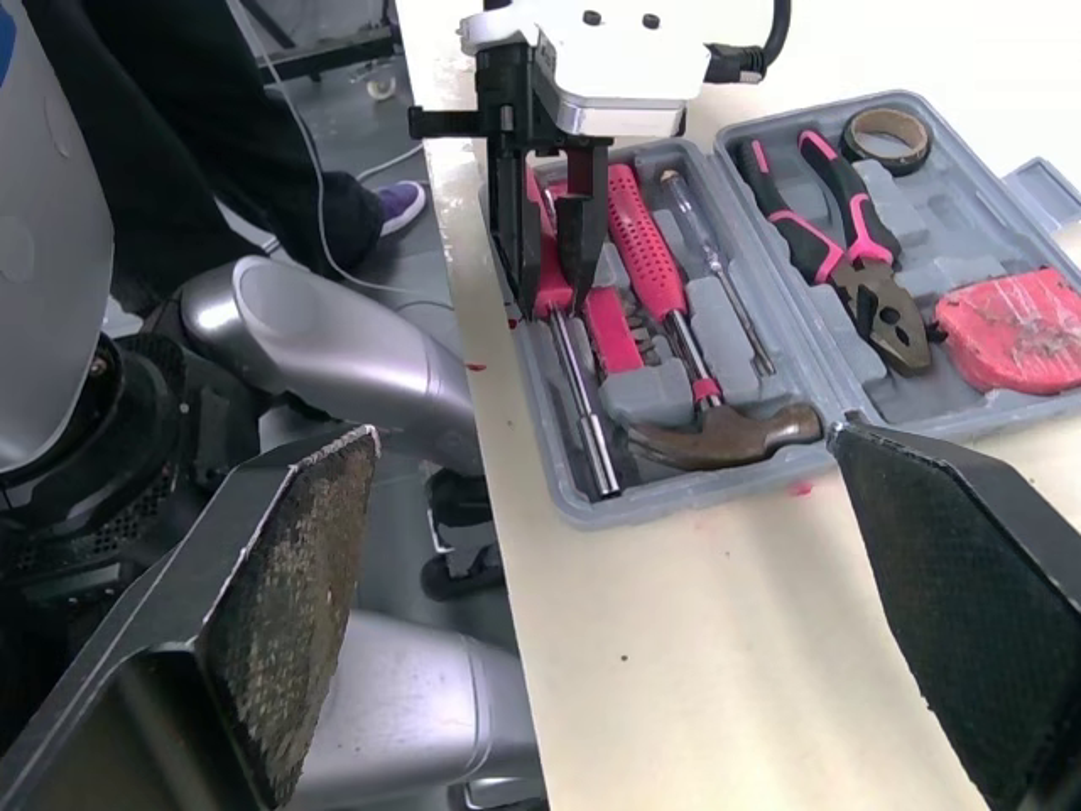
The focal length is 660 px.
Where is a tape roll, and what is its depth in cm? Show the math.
Location: (880, 122)
Edges: (847, 124), (928, 154)
Apparent size = √((928 - 847)² + (154 - 124)²) = 86 px
Actual size ≈ 4.3 cm
Distance = focal length × actual size / apparent size = 660 × 4.3 / 86 = 33.0 cm
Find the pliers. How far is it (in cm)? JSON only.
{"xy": [887, 320], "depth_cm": 28.5}
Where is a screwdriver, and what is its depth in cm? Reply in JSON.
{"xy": [673, 181], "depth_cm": 33.6}
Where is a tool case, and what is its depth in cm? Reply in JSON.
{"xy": [966, 227], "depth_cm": 31.3}
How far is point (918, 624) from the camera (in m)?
0.080
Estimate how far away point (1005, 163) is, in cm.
34.2
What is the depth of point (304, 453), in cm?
7.6
